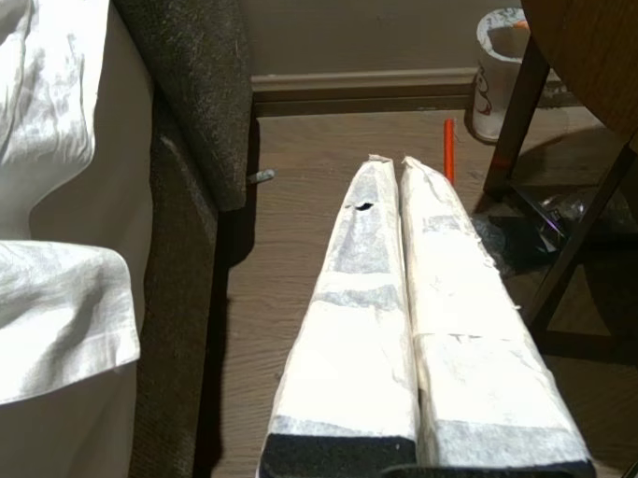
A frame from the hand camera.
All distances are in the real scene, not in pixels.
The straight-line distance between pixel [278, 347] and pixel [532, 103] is 443 millimetres.
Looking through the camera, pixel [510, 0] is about 805 millimetres away.
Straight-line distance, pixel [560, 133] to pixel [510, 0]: 245 millimetres.
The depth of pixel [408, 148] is 952 millimetres.
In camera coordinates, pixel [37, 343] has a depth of 244 millimetres.
